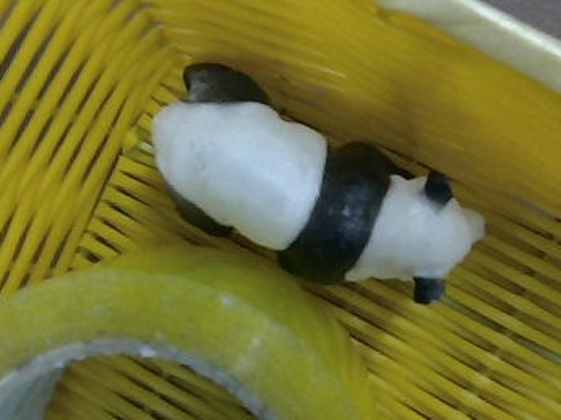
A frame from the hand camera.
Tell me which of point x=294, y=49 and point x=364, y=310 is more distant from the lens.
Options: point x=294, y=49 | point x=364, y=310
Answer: point x=364, y=310
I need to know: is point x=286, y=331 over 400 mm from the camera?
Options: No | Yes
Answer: No
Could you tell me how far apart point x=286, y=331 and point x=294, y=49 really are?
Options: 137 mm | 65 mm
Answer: 65 mm
